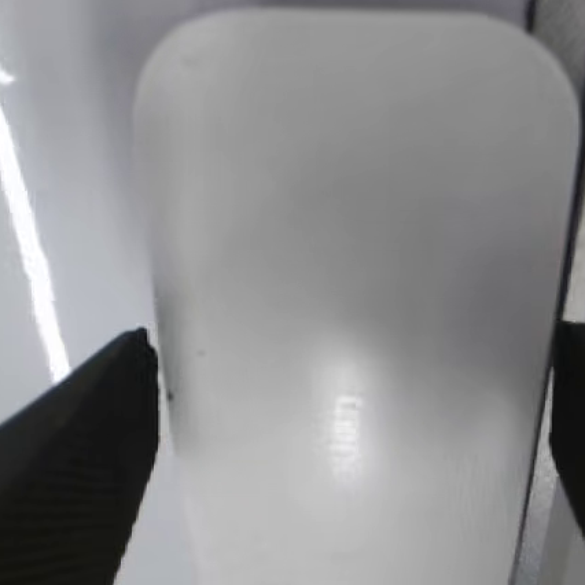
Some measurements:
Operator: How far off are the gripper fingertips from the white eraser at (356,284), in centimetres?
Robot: 2.4
